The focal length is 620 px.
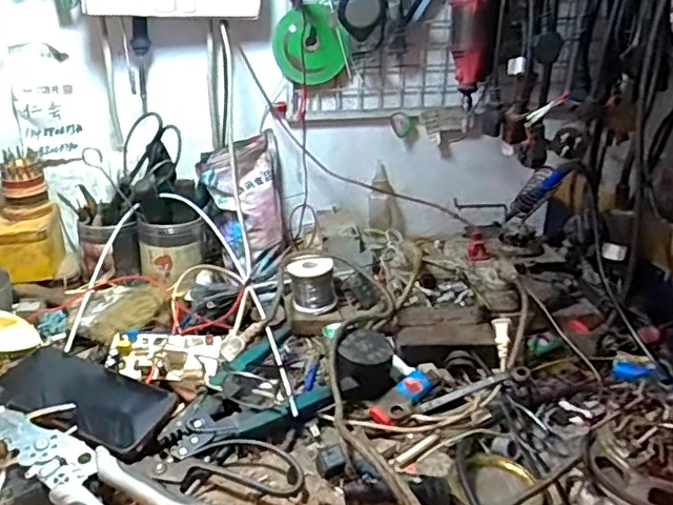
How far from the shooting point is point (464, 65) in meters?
0.816

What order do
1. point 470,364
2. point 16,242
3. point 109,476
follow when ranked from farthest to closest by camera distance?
point 16,242, point 470,364, point 109,476

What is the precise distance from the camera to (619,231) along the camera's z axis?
766mm

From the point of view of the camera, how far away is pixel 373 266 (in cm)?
77.7

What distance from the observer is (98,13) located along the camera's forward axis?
66.7cm

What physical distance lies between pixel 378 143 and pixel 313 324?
0.308m

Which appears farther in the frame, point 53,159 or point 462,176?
point 462,176

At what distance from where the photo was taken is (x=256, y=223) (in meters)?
0.784

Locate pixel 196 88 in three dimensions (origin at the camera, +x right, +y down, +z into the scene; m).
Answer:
(-0.183, -0.214, 0.779)

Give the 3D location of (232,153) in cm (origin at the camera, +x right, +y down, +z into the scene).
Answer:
(-13.1, -12.5, 76.0)

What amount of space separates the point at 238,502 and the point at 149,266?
35.7 centimetres

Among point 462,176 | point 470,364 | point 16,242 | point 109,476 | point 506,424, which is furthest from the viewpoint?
point 462,176

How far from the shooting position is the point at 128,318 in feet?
2.189

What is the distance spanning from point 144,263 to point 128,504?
0.357 m

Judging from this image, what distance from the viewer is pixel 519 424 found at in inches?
22.98

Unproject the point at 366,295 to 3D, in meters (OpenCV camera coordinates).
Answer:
(0.032, 0.048, 0.722)

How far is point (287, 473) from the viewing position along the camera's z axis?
0.516 meters

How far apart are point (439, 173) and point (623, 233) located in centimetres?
26.9

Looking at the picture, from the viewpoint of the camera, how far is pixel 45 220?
751 millimetres

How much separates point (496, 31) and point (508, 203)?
265mm

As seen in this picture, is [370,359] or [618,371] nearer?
[370,359]

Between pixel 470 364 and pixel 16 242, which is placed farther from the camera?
pixel 16 242

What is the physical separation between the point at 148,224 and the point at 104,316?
138 millimetres
